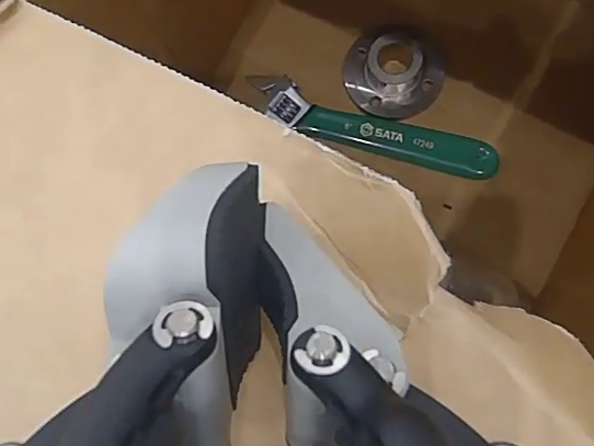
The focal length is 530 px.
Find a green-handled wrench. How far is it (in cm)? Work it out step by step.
Position in the image: (395, 135)
Opposite edges: (266, 97), (497, 171)
Size in the image = √((497 - 266)² + (171 - 97)²) = 243 px
Physical size ≈ 13.4 cm
Distance = focal length × physical size / size in the image = 530 × 13.4 / 243 = 29.2 cm
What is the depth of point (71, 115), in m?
0.158
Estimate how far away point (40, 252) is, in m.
0.151
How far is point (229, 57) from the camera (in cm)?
32.1
